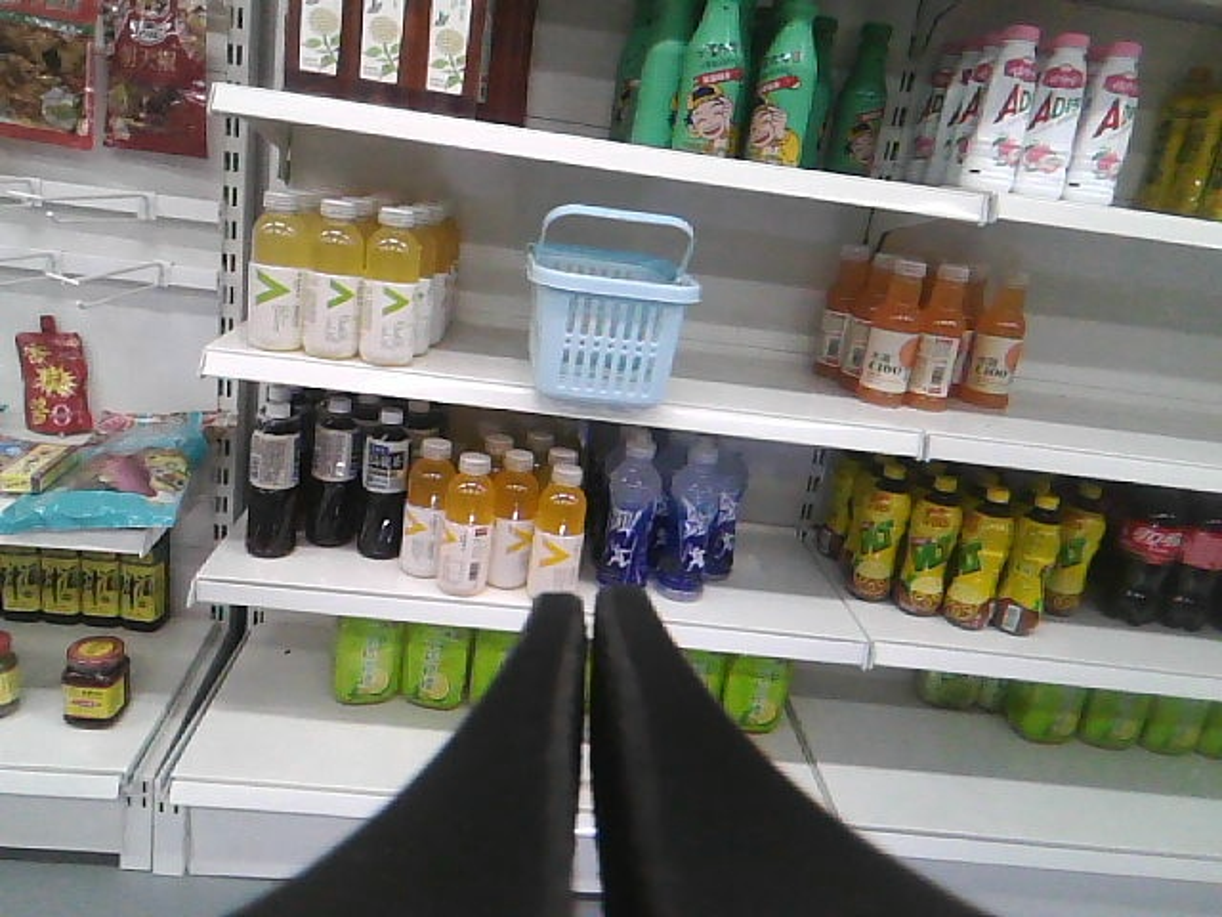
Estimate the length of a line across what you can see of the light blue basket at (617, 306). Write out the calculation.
Actual size ≈ 16.8 cm
Edges: (534, 297), (682, 313)
Size in pixels = sqrt((682 - 534)^2 + (313 - 297)^2) = 149 px
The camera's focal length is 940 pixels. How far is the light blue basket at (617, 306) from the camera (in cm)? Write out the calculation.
Depth = focal length * actual size / size in pixels = 940 * 16.8 / 149 = 106.0 cm
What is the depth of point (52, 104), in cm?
125.5
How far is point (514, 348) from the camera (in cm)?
131.2
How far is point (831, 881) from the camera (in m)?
0.06
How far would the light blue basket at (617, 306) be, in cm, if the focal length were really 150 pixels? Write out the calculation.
Depth = focal length * actual size / size in pixels = 150 * 16.8 / 149 = 16.9 cm
